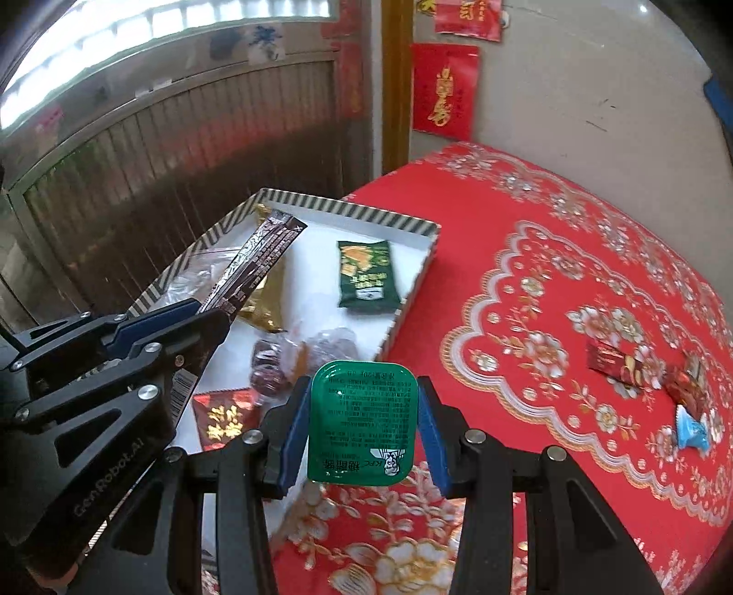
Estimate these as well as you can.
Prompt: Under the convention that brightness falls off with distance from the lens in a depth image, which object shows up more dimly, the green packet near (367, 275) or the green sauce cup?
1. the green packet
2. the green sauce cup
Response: 1

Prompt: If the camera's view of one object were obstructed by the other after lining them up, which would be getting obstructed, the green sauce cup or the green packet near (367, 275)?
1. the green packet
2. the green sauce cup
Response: 1

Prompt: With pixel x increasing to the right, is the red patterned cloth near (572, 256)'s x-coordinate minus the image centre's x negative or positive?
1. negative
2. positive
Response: 2

